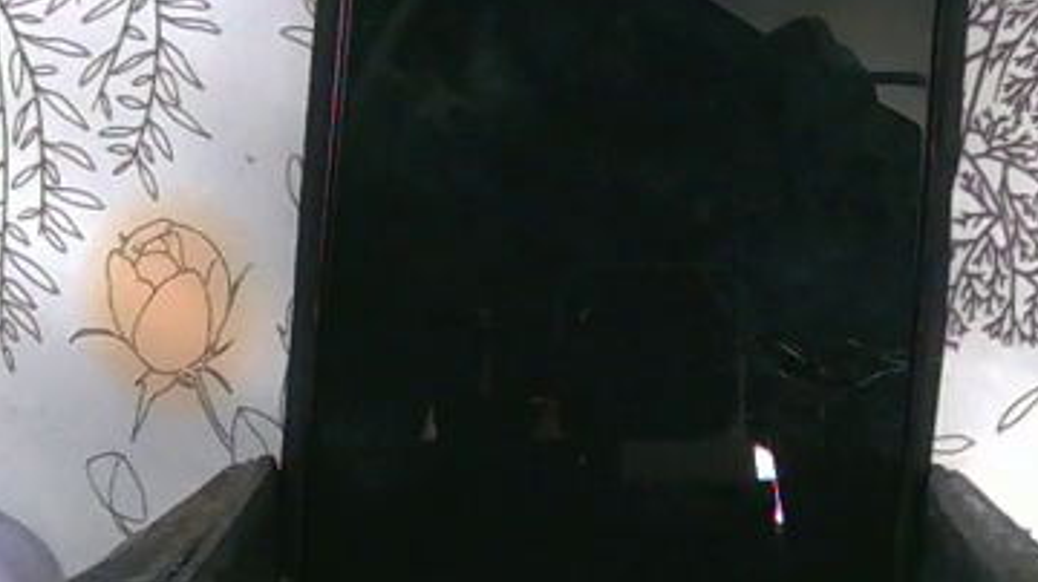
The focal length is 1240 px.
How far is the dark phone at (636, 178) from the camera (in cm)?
13.9
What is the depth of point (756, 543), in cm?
13.9
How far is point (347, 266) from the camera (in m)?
0.14
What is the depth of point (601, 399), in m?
0.14
